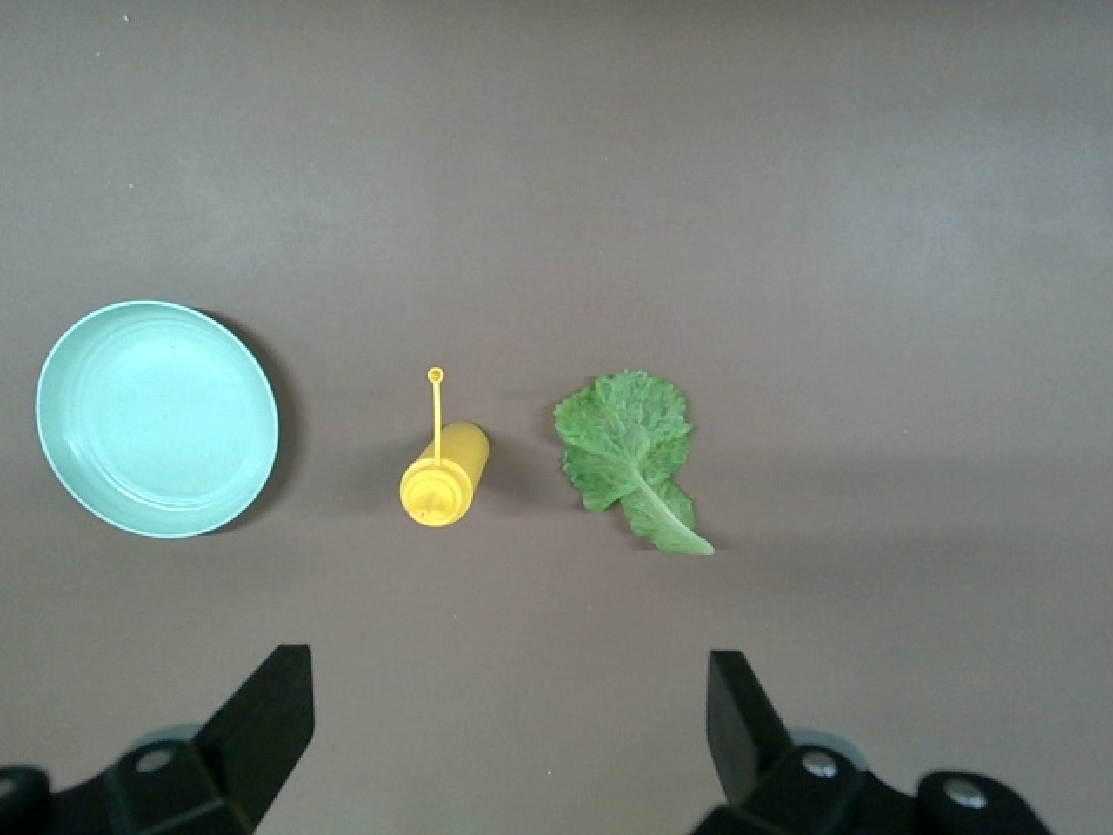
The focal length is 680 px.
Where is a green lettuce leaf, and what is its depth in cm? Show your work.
Position in the image: (623, 427)
Edges: (614, 375), (643, 534)
Span in the image = √((643 - 614)² + (534 - 375)²) = 162 px
True span ≈ 13.7 cm
Distance from the camera = focal length × true span / span in the image = 680 × 13.7 / 162 = 57.5 cm
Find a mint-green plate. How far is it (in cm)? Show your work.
Position in the image: (157, 413)
Edges: (37, 419), (277, 419)
Span in the image = 277 - 37 = 240 px
True span ≈ 19.6 cm
Distance from the camera = focal length × true span / span in the image = 680 × 19.6 / 240 = 55.5 cm
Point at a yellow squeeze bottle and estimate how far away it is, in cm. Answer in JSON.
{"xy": [439, 486], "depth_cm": 42.8}
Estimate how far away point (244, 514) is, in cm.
58.8
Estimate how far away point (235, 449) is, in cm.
57.2
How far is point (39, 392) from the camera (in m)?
0.544
